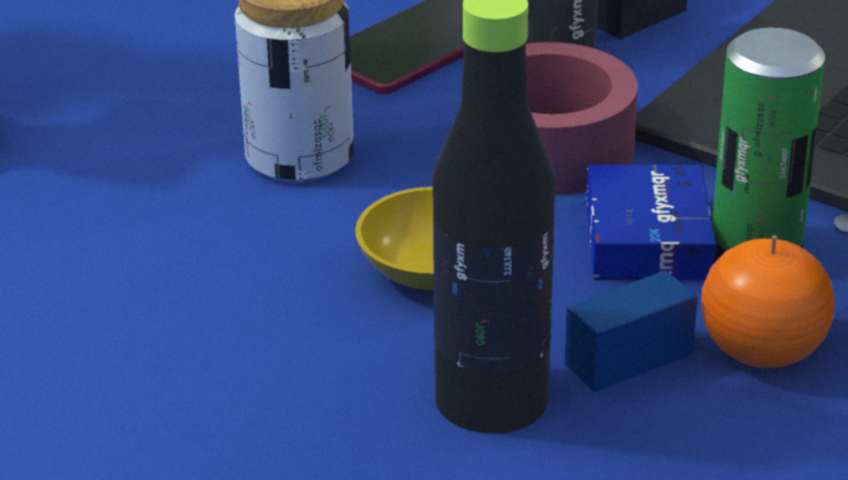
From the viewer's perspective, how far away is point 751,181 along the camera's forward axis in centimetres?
109.3

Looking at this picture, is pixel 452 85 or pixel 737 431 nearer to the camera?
pixel 737 431

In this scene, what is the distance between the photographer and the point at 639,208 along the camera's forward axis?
1.138m

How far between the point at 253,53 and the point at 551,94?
0.208 m

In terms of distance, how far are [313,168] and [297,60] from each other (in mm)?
76

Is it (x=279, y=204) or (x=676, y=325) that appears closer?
(x=676, y=325)

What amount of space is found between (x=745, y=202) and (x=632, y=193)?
0.252 ft

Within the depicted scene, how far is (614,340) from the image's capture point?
40.41 inches

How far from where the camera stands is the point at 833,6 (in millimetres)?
1376

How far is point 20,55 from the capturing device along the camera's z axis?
135.6 centimetres

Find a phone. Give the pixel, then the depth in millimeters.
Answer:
(407,46), 1343 millimeters

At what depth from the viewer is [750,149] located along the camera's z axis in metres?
1.083

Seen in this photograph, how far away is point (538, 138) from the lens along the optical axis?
0.943 m

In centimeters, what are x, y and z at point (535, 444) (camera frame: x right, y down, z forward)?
(5.7, 10.4, 100.5)

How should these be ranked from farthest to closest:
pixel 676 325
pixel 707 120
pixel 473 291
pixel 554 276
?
1. pixel 707 120
2. pixel 554 276
3. pixel 676 325
4. pixel 473 291

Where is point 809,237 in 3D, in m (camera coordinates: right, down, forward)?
(0.227, -0.001, 1.159)

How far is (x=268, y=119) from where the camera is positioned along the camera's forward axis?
3.897ft

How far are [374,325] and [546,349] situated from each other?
126 mm

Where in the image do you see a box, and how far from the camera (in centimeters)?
[649,222], 112.6 centimeters
